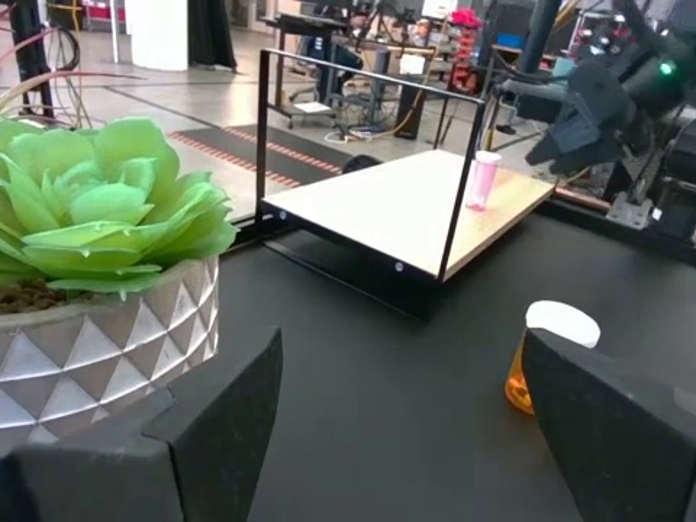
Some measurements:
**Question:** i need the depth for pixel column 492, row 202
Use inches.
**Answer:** 20.3

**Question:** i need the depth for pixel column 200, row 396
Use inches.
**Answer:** 2.8

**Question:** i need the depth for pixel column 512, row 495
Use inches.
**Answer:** 8.9

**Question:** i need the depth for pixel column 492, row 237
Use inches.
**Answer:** 17.4

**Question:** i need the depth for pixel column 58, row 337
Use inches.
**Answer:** 5.1

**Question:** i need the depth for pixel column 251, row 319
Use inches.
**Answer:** 13.0

